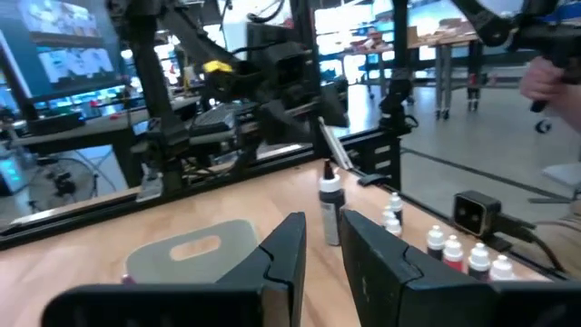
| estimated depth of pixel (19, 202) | 9.9 feet. |
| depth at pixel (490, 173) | 7.4 feet. |
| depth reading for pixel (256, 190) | 2.0 feet. |
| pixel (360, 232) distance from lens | 0.3 feet. |
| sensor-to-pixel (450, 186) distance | 7.1 feet. |
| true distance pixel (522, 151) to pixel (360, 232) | 10.4 feet. |
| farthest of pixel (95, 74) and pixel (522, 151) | Pixel (522, 151). |
